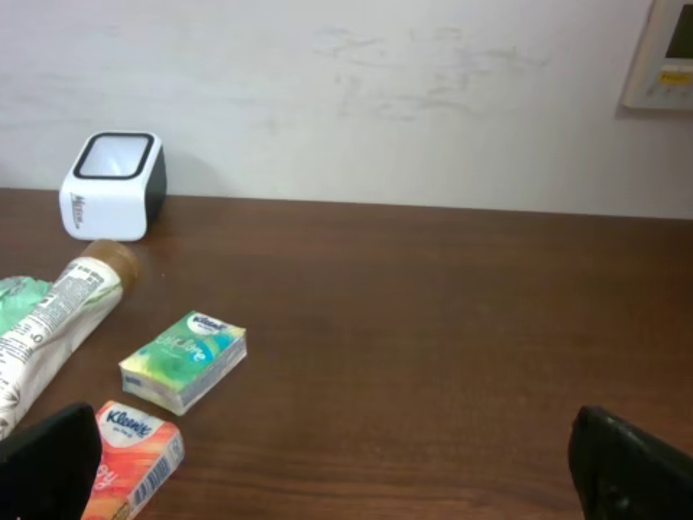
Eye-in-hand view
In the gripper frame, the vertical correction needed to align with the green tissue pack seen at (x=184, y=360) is 4.8 inches down.
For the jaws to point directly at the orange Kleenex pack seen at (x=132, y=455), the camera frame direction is down.
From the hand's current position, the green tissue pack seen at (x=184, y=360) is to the left.
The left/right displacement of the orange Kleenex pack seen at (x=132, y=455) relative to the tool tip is 4.3 inches to the left.
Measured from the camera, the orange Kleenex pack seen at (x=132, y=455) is 10.0 inches away.
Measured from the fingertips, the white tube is 11.0 inches away.
